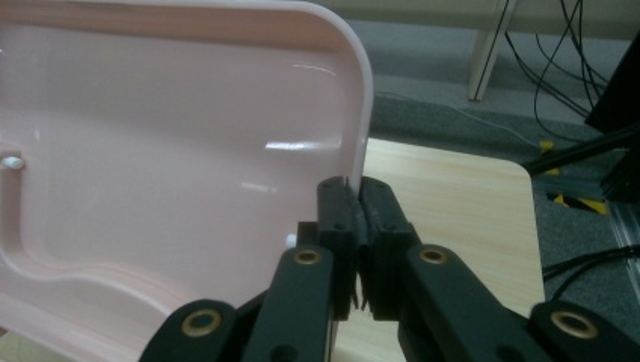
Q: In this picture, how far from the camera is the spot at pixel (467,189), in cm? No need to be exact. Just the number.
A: 38
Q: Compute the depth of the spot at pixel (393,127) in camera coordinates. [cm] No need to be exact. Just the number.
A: 149
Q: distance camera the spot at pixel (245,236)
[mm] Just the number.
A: 174
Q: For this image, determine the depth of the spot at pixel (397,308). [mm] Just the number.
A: 78
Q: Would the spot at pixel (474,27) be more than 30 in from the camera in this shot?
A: Yes.
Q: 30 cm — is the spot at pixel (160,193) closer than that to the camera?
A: Yes.
